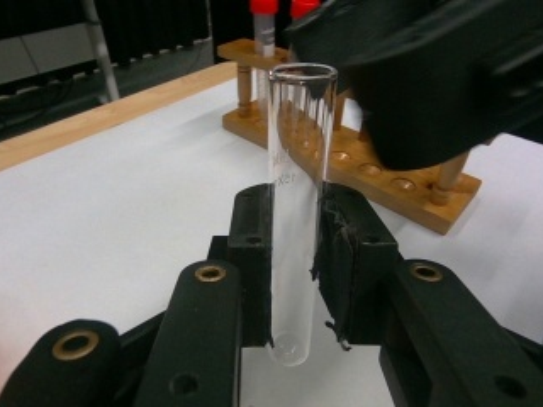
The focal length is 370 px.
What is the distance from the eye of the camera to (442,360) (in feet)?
0.170

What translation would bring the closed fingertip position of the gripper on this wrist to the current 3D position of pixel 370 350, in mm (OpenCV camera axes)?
(49, 74, 93)

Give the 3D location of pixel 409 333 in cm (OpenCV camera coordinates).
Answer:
(2.3, 2.2, 6.2)

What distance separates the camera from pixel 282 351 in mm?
102

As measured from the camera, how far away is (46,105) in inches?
69.51

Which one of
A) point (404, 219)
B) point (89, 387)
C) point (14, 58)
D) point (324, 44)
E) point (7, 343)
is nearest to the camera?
point (89, 387)

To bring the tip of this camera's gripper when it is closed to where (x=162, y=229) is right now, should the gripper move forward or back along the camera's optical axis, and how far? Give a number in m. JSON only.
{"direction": "forward", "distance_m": 0.162}

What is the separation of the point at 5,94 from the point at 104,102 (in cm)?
50.3

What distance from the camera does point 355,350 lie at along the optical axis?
0.207 m

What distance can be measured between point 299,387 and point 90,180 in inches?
9.64

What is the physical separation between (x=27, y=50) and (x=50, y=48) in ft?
0.301

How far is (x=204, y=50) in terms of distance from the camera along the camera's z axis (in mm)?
2434

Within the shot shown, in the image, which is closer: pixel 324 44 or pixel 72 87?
pixel 324 44

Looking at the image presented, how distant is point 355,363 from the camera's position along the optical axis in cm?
20.1

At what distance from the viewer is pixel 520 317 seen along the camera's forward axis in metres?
0.226

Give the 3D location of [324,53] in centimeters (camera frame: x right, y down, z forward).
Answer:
(1.6, -4.6, 11.2)

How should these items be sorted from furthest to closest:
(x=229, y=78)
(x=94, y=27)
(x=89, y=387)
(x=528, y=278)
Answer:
(x=94, y=27), (x=229, y=78), (x=528, y=278), (x=89, y=387)

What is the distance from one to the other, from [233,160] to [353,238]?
281 mm

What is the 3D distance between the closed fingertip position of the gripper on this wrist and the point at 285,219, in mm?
31

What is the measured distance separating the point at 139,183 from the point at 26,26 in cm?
178.2

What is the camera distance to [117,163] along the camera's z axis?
0.339 m

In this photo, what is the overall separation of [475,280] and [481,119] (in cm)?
21.7

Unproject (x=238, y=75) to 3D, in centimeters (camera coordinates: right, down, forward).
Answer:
(-3.2, -12.3, 35.4)

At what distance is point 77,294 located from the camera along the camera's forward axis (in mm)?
229

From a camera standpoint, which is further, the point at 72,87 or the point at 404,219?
the point at 72,87

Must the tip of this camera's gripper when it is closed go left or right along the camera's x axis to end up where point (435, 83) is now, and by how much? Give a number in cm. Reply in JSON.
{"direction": "right", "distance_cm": 2.0}

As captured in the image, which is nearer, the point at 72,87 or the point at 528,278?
the point at 528,278
